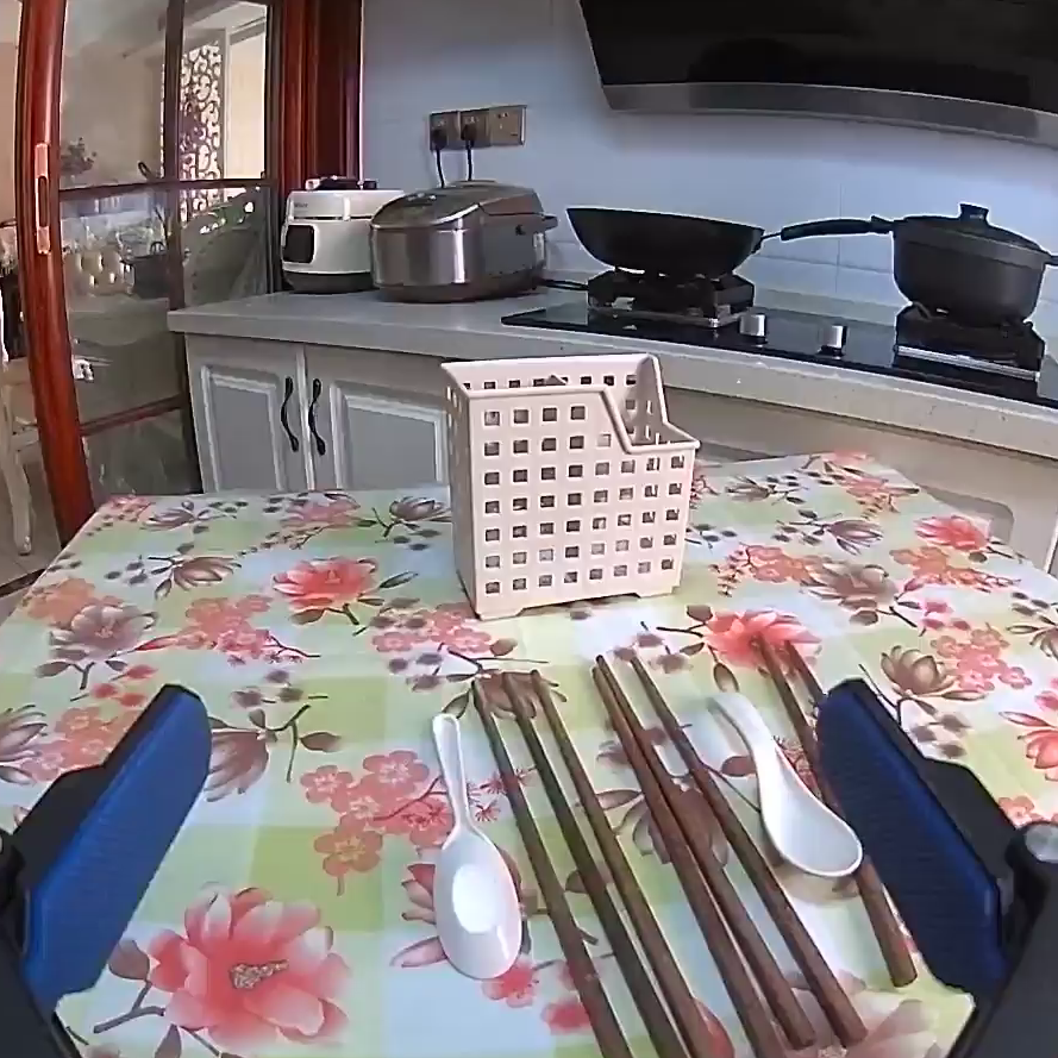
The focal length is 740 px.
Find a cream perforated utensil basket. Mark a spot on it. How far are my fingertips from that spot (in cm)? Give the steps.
Where the fingertips would meet: at (513, 676), depth ≈ 13.1 cm
Cream perforated utensil basket: at (574, 468), depth ≈ 44.1 cm
Ahead = object depth - fingertip depth = 44.1 - 13.1 = 31.0 cm
Right of the fingertips ≈ 3.6 cm
Down from the fingertips ≈ -4.5 cm
Total distance = √(ahead² + right² + down²) = √(31.0² + 3.6² + (-4.5)²) = 31.5 cm
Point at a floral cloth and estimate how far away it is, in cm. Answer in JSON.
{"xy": [282, 1032], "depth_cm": 19.5}
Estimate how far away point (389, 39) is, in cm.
157.8
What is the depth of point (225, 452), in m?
1.408
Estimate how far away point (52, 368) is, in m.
1.256
